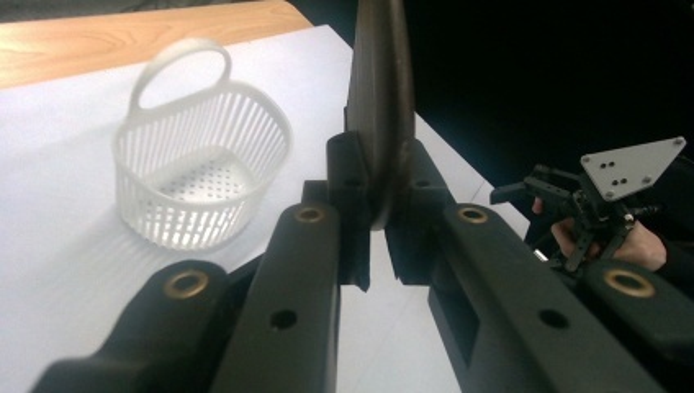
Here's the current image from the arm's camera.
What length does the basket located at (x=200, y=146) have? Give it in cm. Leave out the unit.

14.6

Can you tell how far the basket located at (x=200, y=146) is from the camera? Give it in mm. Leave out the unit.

347

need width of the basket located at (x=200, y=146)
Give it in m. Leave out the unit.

0.103

